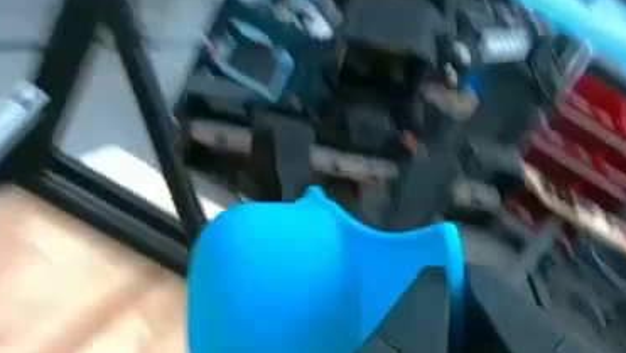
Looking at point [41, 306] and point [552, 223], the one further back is point [552, 223].
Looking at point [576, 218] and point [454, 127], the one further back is point [576, 218].
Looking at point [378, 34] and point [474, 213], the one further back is point [474, 213].
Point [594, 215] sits 304.6 cm from the camera.
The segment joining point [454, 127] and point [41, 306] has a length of 37.4 cm.
